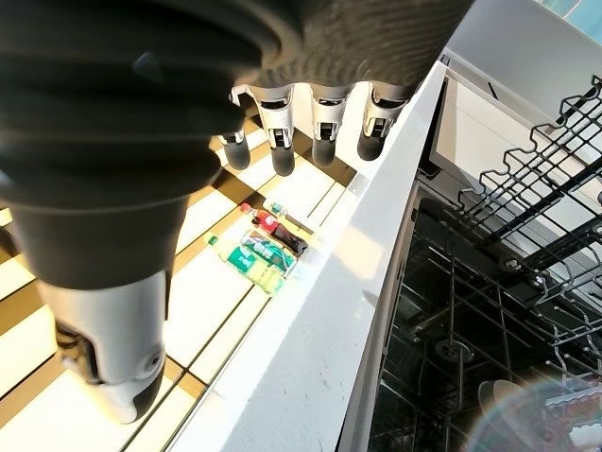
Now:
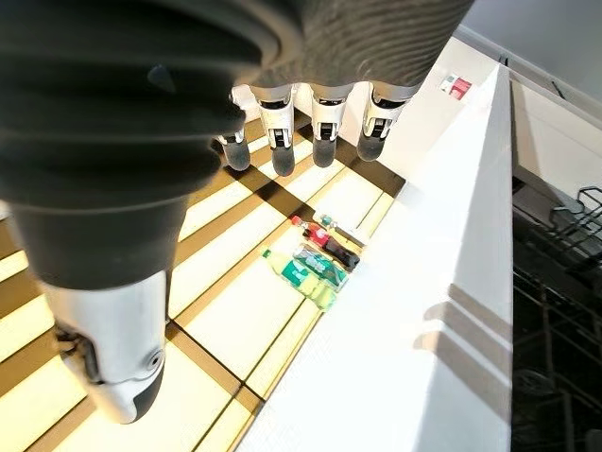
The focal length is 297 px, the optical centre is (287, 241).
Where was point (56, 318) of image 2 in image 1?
on the gripper
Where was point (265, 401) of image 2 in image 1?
[208, 386]
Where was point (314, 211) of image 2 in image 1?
[264, 199]
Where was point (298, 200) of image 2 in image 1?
[249, 188]
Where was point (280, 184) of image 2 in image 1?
[232, 173]
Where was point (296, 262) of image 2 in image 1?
[243, 248]
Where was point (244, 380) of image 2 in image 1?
[187, 367]
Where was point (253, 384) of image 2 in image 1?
[197, 370]
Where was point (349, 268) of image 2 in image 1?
[297, 253]
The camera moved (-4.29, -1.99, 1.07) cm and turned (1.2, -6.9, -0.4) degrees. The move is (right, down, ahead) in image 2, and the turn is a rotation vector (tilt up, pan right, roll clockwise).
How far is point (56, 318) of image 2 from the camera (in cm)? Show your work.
Same point in image 1: it moves with the camera, so can't triangulate
Depth by eye ≈ 6.9 cm
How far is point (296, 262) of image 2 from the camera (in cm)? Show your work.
Same point in image 1: (243, 248)
Lens distortion: small
With the camera's turn undone = (243, 248) rotated by (-1.2, 6.9, 0.4) degrees = (279, 254)
Shift in x = 279 - 296 = -17 px
Pixels from centre = 279 - 287 = -8 px
Depth = (focal length · move right - pixels from centre · move ahead) / shift = (297 · (-4.29) - (-8) · 1.07) / (-17) = (-1274.13 - (-8.56)) / (-17) = -1265.57 / (-17) = 74.4 cm
